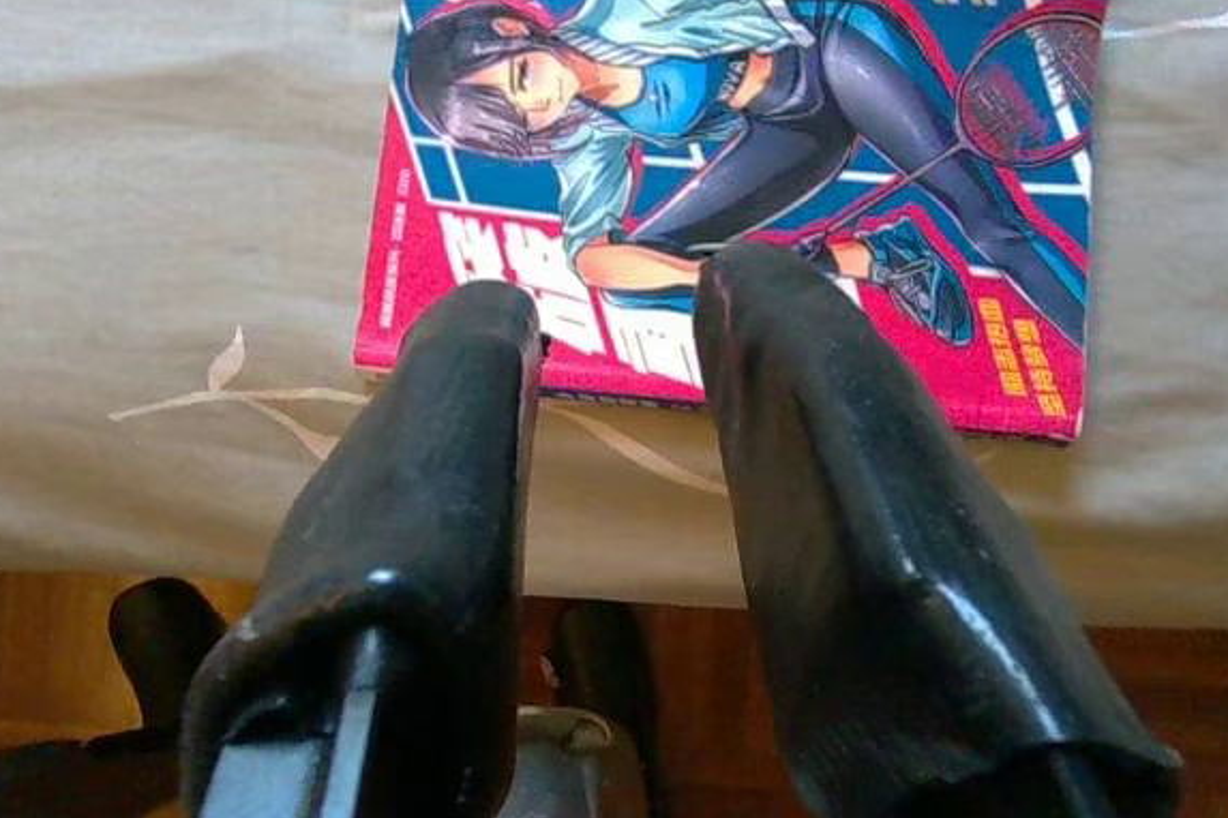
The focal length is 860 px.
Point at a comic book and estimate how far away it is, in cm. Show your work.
Location: (629, 95)
Opposite edges: (385, 135), (1092, 187)
Size in pixels = sqrt((1092 - 385)^2 + (187 - 135)^2) = 709 px
True size ≈ 20.7 cm
Depth = focal length * true size / size in pixels = 860 * 20.7 / 709 = 25.1 cm
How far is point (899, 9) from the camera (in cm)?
25.0
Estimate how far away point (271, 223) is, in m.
0.256
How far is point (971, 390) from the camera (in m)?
0.241
